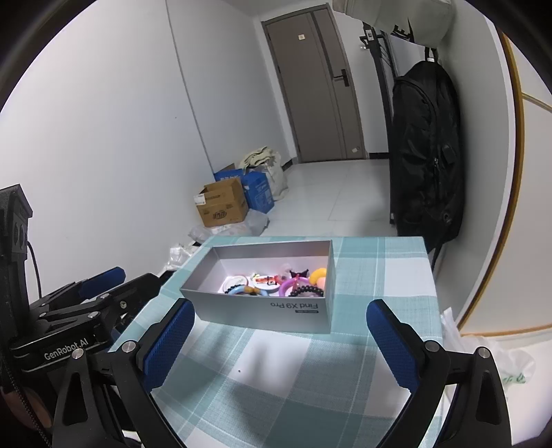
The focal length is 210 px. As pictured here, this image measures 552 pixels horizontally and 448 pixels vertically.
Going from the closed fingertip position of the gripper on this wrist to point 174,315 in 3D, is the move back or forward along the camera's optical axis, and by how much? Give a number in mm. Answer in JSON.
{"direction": "back", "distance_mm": 45}

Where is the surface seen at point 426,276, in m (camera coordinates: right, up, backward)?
(0.193, -0.050, -0.232)

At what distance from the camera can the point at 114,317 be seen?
8.9cm

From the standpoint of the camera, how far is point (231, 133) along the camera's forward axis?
4.943 ft

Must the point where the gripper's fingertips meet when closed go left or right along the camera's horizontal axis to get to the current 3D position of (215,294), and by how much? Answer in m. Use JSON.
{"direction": "left", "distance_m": 0.073}

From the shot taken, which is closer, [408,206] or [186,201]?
[408,206]

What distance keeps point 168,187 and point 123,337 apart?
3.275ft

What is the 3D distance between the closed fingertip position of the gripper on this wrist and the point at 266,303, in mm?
83

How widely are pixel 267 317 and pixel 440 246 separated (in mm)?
550

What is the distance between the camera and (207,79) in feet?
3.851

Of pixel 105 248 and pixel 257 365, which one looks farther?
pixel 105 248

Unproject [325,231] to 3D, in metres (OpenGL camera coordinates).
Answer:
(0.244, 0.044, -1.164)

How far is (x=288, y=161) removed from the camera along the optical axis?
97.86 inches

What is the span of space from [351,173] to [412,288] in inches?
71.88

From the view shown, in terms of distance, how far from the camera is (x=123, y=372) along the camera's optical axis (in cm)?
4.7

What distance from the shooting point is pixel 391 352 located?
73mm

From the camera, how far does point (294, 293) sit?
0.854 feet

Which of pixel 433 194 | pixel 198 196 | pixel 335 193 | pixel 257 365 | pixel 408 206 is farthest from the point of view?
pixel 335 193

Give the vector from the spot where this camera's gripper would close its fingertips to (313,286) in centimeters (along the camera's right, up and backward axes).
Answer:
(4.1, -2.4, -13.9)

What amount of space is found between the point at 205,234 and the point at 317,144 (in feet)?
5.947

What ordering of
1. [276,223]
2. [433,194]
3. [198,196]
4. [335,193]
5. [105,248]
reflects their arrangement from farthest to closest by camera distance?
[335,193]
[276,223]
[198,196]
[105,248]
[433,194]

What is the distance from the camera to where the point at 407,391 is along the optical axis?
0.426 feet

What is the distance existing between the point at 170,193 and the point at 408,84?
119.3cm

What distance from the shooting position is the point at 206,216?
1201 mm

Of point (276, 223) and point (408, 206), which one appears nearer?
point (408, 206)

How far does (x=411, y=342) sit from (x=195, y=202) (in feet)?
4.114

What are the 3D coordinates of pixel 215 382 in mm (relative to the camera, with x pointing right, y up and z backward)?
(-72, -156, -186)
